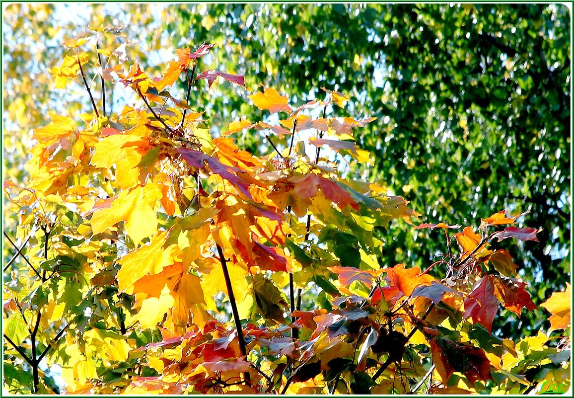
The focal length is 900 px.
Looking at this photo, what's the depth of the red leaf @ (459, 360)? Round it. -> Around 1.6 meters.
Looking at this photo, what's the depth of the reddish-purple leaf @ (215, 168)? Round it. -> Around 1.6 meters.
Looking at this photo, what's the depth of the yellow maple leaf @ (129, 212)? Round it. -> Around 1.7 meters.
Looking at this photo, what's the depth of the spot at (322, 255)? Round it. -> Around 2.0 meters.
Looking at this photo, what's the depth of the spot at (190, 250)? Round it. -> Around 1.6 meters.
